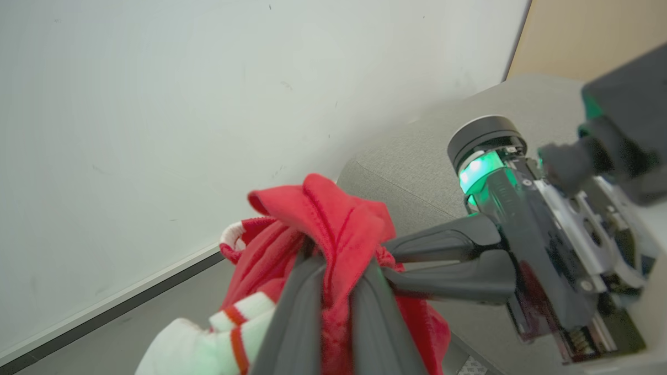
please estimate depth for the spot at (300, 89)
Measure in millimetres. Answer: Roughly 711 millimetres from the viewpoint.
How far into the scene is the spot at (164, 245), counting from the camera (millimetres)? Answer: Around 642 millimetres.
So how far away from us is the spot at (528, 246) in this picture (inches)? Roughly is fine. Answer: I'd say 5 inches.
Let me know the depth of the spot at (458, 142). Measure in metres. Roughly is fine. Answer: That's 0.18 metres.
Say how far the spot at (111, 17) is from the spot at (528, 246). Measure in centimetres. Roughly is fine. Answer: I'd say 61 centimetres.
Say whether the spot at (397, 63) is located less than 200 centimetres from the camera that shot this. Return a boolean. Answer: True
